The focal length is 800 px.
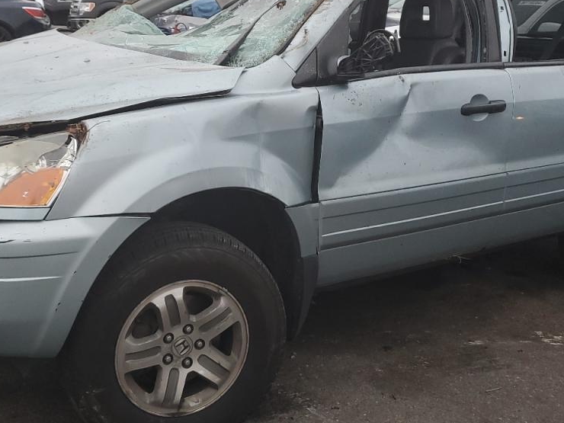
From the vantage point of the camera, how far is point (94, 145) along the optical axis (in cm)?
227

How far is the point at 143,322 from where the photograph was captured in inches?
98.4

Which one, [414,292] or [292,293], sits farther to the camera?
[414,292]

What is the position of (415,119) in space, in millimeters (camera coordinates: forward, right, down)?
(3113, 517, -358)

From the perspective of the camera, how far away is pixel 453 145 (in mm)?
3260

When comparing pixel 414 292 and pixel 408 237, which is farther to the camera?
pixel 414 292

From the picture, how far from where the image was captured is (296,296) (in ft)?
9.56

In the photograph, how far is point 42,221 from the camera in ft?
7.24

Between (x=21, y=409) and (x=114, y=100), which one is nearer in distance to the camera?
(x=114, y=100)

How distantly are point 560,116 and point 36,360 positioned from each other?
2.53 m

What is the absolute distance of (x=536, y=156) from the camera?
362 cm

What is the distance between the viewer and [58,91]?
2.45m

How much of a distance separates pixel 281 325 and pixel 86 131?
3.12 ft

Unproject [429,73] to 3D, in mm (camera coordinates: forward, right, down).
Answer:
(3208, 589, -553)

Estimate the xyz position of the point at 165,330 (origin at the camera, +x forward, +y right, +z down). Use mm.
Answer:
(2487, -363, 367)

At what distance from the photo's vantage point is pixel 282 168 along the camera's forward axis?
2710 mm

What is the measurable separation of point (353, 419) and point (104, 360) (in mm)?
988

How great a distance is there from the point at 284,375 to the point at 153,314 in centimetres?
89

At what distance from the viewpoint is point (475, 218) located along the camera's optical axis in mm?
3439

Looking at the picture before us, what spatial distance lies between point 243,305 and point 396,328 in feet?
4.45

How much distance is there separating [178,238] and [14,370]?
1104mm

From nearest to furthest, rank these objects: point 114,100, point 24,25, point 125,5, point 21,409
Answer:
point 114,100
point 21,409
point 125,5
point 24,25

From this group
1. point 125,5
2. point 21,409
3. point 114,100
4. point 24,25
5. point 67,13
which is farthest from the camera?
point 67,13
